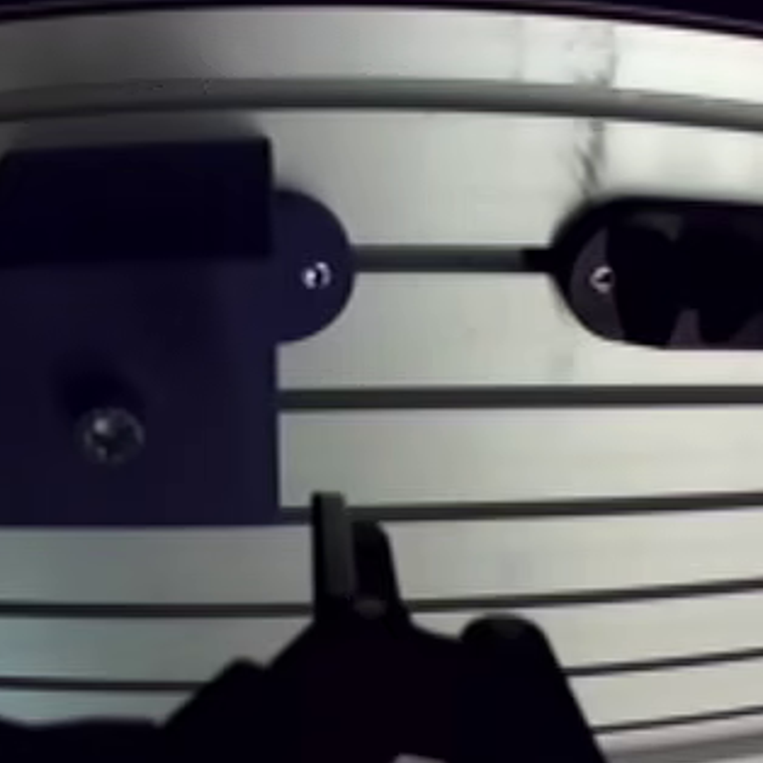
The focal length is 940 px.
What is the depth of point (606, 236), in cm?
25.2
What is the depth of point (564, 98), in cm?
24.1
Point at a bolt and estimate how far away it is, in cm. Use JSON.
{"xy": [110, 433], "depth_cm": 20.7}
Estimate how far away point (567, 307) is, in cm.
27.6
